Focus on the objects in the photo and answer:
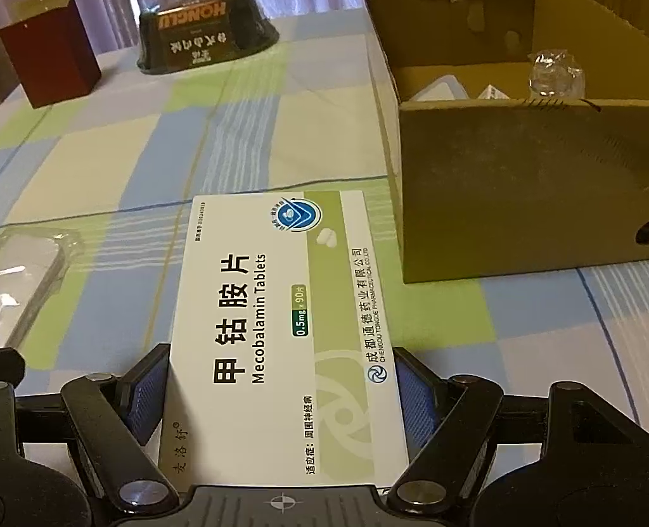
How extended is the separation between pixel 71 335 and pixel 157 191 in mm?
163

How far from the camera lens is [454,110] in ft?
0.708

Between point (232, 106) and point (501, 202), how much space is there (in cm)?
35.3

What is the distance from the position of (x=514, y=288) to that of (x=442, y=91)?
5.64 inches

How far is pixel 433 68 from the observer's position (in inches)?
20.28

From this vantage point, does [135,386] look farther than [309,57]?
No

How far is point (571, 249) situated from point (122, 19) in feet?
5.337

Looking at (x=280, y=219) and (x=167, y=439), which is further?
(x=280, y=219)

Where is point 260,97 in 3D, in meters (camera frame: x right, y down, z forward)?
(-0.071, -0.188, 0.513)

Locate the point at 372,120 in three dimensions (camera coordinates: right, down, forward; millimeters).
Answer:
(49, -141, 454)

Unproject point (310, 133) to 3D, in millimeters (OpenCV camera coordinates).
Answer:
(-13, -126, 448)

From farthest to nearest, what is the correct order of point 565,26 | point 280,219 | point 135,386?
point 565,26 > point 280,219 > point 135,386

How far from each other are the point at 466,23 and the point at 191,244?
1.525 ft

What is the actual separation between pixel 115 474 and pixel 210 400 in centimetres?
6.1

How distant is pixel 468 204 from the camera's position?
0.847 feet

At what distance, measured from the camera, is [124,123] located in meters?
0.518

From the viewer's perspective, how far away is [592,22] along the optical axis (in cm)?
33.5

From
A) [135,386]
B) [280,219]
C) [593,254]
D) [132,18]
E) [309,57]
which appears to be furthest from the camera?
[132,18]

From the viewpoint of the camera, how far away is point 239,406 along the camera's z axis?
119 mm

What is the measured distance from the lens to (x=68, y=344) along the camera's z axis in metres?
0.300

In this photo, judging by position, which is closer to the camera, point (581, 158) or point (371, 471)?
point (371, 471)

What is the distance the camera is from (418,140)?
229mm

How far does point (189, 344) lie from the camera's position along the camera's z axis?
0.131 metres
